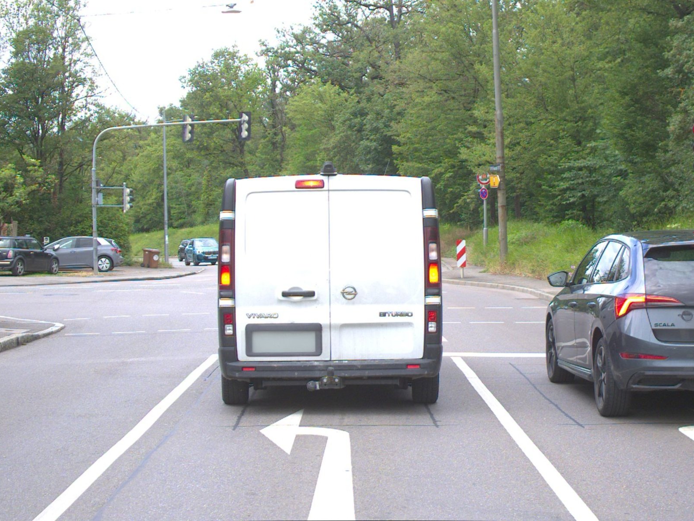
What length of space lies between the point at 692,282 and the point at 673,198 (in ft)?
107

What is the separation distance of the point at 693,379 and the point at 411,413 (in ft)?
8.18

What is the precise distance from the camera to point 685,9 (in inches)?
1554

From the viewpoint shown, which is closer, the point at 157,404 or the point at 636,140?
the point at 157,404

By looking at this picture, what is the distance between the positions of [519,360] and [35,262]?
37.7m

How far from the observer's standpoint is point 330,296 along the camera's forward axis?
11.9 metres

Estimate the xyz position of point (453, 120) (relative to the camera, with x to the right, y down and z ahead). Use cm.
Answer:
(546, -705, 7573)

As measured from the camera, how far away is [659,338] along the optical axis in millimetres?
10872

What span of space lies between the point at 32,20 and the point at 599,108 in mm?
37644

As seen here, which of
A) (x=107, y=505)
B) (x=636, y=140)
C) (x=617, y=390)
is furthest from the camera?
(x=636, y=140)

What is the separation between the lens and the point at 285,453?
391 inches

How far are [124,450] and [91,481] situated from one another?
1262mm

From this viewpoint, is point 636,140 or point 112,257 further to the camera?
point 112,257

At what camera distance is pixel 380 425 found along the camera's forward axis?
11529 millimetres

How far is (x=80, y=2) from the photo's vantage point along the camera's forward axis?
7324 centimetres

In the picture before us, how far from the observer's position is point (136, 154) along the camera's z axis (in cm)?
7453

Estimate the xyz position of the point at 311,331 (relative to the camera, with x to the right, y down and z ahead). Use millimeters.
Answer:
(-284, 568, 11887)

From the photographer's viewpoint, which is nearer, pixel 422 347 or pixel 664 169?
pixel 422 347

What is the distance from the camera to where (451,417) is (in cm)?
1195

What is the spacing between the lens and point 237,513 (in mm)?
7925

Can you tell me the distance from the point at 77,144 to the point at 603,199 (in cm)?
3242

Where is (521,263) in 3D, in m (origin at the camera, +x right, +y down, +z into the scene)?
(4.98, 0.10, 42.39)

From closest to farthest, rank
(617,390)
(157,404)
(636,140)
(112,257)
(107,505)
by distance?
(107,505) → (617,390) → (157,404) → (636,140) → (112,257)
